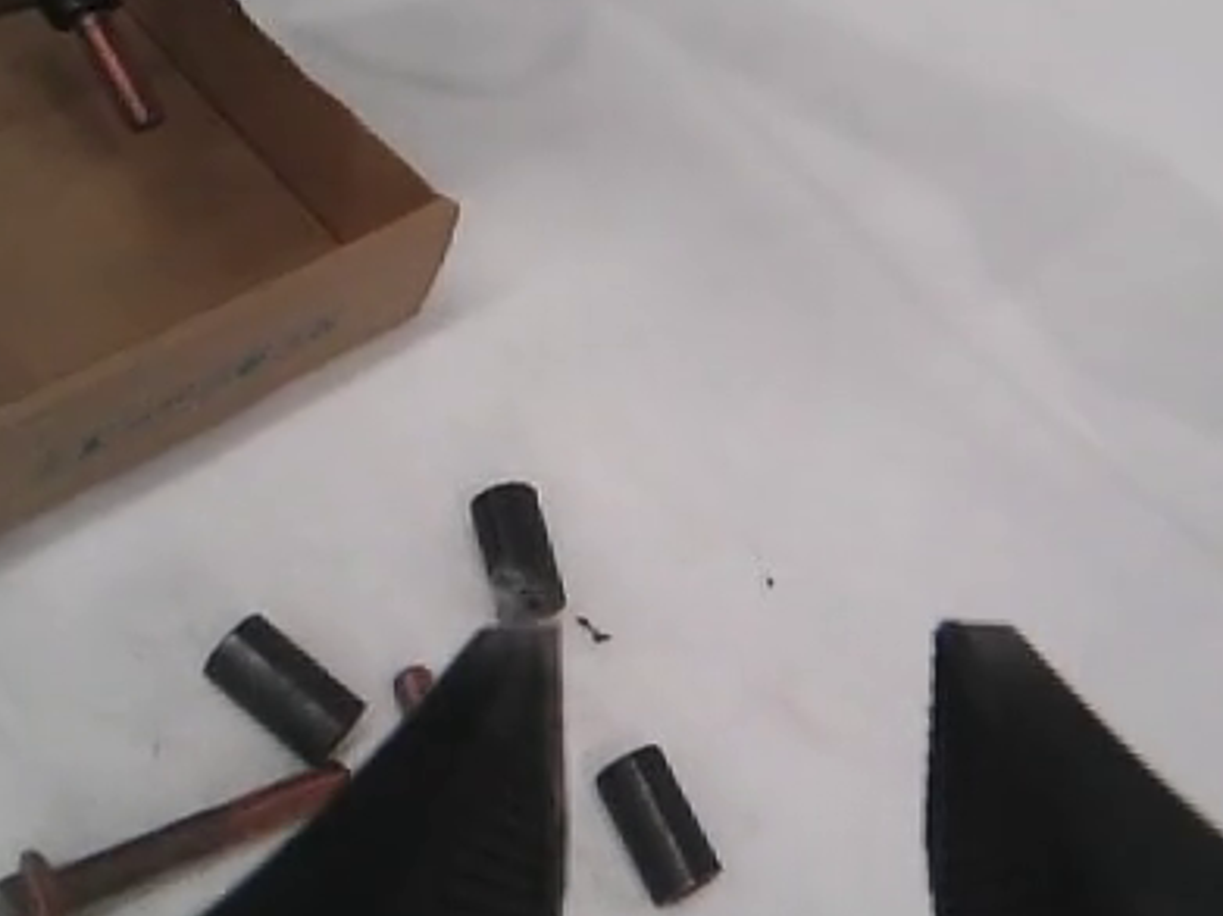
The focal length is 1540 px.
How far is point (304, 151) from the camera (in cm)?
42.6
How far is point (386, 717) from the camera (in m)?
0.364
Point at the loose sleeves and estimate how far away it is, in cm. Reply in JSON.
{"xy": [658, 820], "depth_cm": 36.0}
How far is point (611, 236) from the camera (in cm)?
48.0
